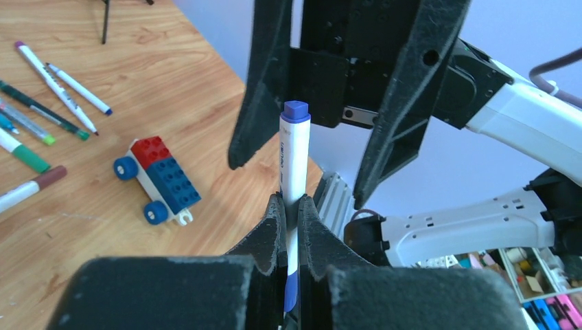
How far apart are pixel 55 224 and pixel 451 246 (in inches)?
17.58

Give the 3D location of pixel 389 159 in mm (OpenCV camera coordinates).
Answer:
(55, -5, 175)

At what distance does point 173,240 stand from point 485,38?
608 mm

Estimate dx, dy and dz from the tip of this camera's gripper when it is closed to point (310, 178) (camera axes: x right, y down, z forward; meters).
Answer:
(0.033, 0.006, 0.516)

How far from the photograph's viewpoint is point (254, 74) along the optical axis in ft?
0.544

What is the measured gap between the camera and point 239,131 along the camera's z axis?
0.513 ft

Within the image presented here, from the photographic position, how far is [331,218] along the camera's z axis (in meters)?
0.648

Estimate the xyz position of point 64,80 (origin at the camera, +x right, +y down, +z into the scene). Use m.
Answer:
(-0.283, -0.106, 0.357)

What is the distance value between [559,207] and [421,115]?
0.283 metres

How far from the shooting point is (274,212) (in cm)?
11.7

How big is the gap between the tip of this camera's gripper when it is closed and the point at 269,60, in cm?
8.0

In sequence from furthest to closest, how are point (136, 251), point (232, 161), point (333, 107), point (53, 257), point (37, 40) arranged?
point (37, 40), point (136, 251), point (53, 257), point (333, 107), point (232, 161)

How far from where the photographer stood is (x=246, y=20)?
2.123 feet

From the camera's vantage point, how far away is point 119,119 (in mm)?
389

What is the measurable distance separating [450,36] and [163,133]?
1.294ft

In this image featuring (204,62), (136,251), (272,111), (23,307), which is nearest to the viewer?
(272,111)

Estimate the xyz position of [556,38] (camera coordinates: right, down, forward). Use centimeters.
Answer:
(43.6, -21.6, 49.2)

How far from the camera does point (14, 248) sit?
0.253 meters

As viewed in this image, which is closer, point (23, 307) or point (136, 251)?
point (23, 307)

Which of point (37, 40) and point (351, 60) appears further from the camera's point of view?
point (37, 40)

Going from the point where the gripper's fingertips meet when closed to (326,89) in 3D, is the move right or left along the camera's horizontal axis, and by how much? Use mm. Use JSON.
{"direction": "right", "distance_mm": 21}

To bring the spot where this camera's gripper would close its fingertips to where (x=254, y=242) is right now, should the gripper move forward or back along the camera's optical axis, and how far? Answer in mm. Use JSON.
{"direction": "back", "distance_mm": 61}

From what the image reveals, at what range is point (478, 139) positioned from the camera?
619 millimetres

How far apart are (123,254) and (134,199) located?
0.066 m

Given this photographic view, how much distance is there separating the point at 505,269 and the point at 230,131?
4.560 m

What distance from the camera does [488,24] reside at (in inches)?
20.37

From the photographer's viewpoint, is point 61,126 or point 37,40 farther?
point 37,40
